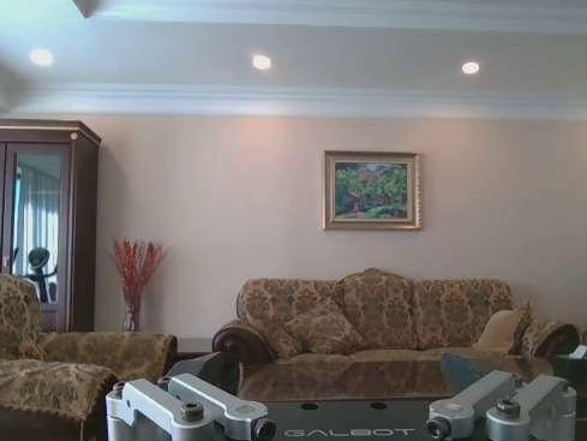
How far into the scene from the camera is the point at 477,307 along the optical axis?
3437 mm

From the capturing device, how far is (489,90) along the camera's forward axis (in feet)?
13.044

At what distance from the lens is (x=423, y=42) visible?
3233mm

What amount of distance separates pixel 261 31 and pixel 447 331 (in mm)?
2427

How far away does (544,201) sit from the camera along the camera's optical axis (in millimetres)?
3934

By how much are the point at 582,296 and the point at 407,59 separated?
242.2 centimetres

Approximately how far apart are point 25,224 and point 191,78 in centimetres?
163.4

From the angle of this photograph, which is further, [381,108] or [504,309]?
[381,108]

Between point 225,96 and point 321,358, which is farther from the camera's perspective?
point 225,96

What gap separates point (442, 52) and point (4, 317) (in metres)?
3.063

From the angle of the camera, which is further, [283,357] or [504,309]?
[504,309]

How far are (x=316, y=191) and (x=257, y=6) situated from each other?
145.9 centimetres

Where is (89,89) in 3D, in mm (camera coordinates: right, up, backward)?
(-1634, 1045, -3916)

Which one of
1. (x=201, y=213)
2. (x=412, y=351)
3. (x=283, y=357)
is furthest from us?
(x=201, y=213)

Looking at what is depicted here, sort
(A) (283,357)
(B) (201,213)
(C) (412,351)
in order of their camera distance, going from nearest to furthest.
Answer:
(A) (283,357) < (C) (412,351) < (B) (201,213)

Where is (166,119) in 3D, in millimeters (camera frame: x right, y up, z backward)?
(-1023, 809, -3916)

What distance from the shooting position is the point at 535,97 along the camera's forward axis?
13.239ft

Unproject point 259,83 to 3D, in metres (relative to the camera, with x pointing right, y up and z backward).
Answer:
(-0.265, 1.092, -3.886)

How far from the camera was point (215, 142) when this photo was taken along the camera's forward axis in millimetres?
3903

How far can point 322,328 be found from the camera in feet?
10.428

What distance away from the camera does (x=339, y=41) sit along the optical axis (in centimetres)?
322.8

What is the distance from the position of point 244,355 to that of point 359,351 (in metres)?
0.928

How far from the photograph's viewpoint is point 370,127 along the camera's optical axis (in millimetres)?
3973
